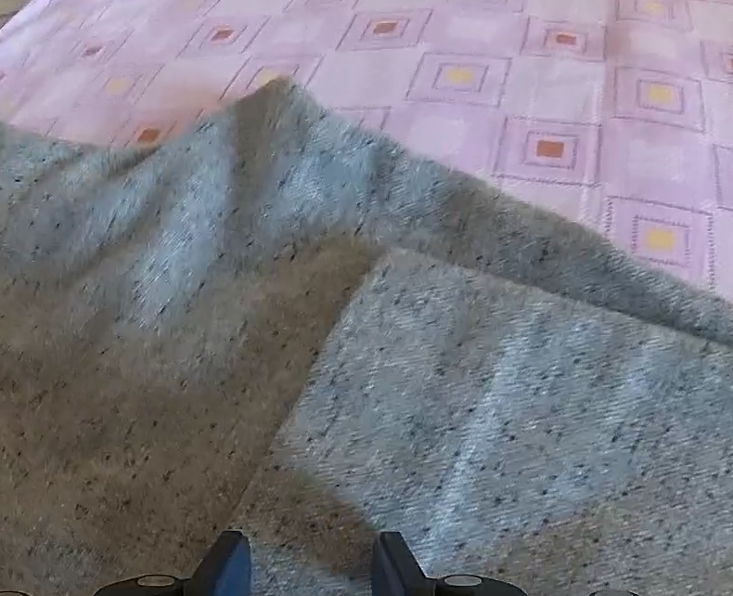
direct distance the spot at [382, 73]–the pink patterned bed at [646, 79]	11.5 cm
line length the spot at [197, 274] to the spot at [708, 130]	20.4 cm
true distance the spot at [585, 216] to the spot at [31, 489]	18.9 cm
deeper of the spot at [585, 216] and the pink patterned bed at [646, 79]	the pink patterned bed at [646, 79]
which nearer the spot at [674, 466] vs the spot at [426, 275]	the spot at [674, 466]
